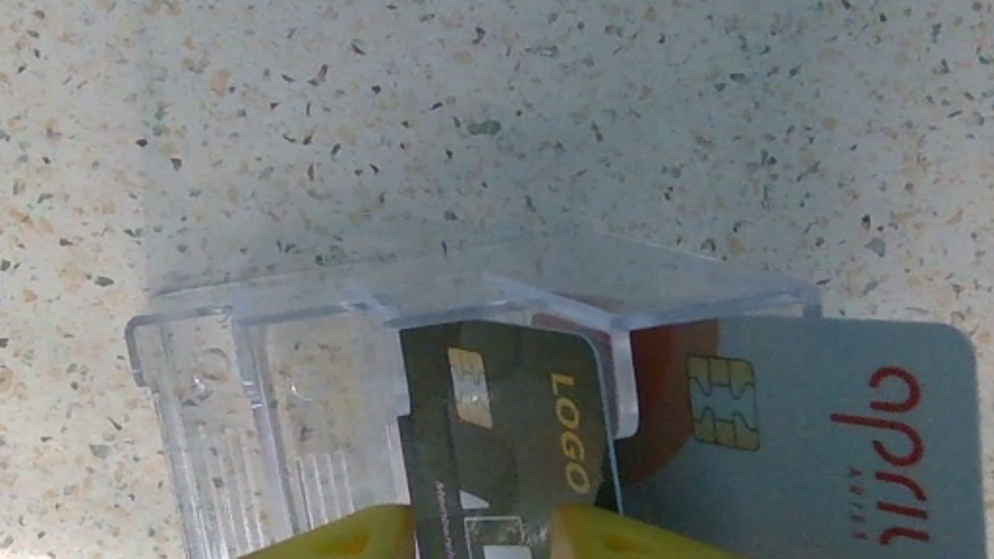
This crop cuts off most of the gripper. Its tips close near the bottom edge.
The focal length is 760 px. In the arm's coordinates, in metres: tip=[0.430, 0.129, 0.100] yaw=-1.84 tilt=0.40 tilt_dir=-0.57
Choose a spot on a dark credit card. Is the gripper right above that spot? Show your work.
Dark credit card: at (499, 445)
Where the gripper would land: (470, 496)
Error right in the picture ≈ 0.004 m
Error up in the picture ≈ 0.009 m
Picture right, in the arm's axes = (cos(yaw), sin(yaw)) = (cos(-1.84), sin(-1.84)) = (-0.266, -0.964)
Picture up, in the arm's axes = (-sin(yaw), cos(yaw)) = (0.964, -0.266)
Move = error right · picture right + error up · picture up = 0.004 · (-0.266, -0.964) + 0.009 · (0.964, -0.266) = (0.008, -0.006) m
Goal = tip + move = (0.430, 0.129) + (0.008, -0.006) = (0.438, 0.123) m
Distance to move = √(0.008² + (-0.006)²) = 0.010 m
Lined up (within 0.02 m)? 0.010 < 0.02, so yes
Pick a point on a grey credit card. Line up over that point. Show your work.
Grey credit card: at (818, 445)
Where the gripper would land: (470, 496)
Error right in the picture ≈ 0.034 m
Error up in the picture ≈ 0.016 m
Picture right, in the arm's axes = (cos(yaw), sin(yaw)) = (cos(-1.84), sin(-1.84)) = (-0.266, -0.964)
Picture up, in the arm's axes = (-sin(yaw), cos(yaw)) = (0.964, -0.266)
Move = error right · picture right + error up · picture up = 0.034 · (-0.266, -0.964) + 0.016 · (0.964, -0.266) = (0.006, -0.037) m
Goal = tip + move = (0.430, 0.129) + (0.006, -0.037) = (0.436, 0.092) m
Distance to move = √(0.006² + (-0.037)²) = 0.037 m
Lined up already (within 0.02 m)? 0.037 ≥ 0.02, so no
